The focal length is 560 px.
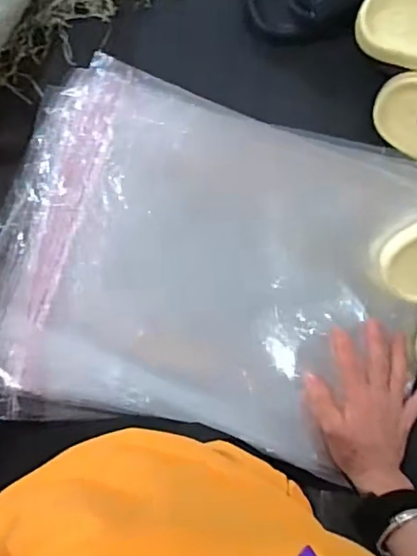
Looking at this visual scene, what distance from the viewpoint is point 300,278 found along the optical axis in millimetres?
552

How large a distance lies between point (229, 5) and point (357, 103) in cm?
17.0

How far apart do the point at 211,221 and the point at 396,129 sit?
9.09 inches

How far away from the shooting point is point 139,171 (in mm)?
521

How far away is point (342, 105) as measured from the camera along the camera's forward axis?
588 mm

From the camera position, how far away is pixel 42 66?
1.810 ft

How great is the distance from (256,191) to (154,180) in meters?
0.10

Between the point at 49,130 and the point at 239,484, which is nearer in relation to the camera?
the point at 239,484

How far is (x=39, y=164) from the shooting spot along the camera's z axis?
0.51 metres

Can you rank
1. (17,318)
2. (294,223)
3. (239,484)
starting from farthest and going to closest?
(294,223) > (17,318) > (239,484)

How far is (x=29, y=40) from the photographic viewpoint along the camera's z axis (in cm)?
54.5

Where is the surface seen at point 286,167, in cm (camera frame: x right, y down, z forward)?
(7.5, -10.7, 53.9)

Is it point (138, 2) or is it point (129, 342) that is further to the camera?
point (138, 2)

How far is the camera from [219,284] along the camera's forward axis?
21.15 inches

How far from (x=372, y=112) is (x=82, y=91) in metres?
0.30

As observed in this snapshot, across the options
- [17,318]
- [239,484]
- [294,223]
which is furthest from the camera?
[294,223]

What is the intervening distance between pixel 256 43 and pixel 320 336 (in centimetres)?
30.4

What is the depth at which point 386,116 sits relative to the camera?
1.950 ft

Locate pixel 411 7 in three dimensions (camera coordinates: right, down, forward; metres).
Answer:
(0.200, -0.268, 0.552)

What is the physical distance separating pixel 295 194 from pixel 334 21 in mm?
190

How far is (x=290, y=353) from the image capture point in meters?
0.56

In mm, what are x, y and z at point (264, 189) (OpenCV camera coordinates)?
(54, -86, 540)

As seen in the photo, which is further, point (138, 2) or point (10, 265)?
point (138, 2)
